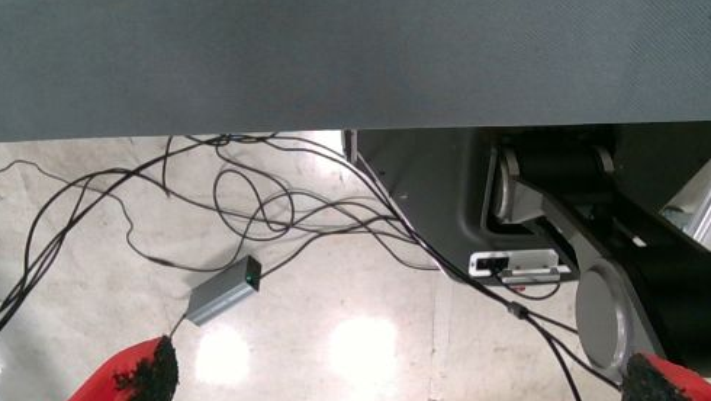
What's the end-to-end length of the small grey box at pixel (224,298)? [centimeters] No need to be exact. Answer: 23cm, roughly.
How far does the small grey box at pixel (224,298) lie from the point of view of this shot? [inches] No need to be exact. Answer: About 55in.
